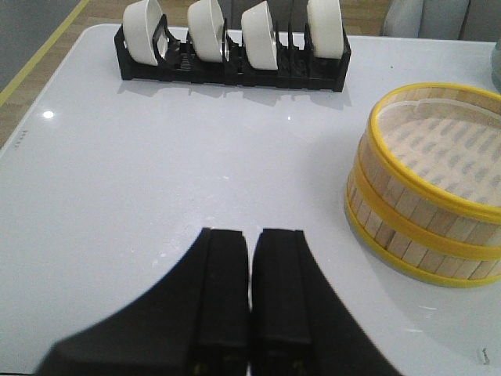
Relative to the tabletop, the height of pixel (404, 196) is 0.103 meters.
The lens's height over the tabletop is 0.387 meters.
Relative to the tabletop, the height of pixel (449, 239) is 0.079 meters.
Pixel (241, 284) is 0.304 meters above the tabletop.
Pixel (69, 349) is 0.321 meters above the tabletop.
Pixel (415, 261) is 0.027 meters above the tabletop.
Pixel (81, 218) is 0.000 meters above the tabletop.
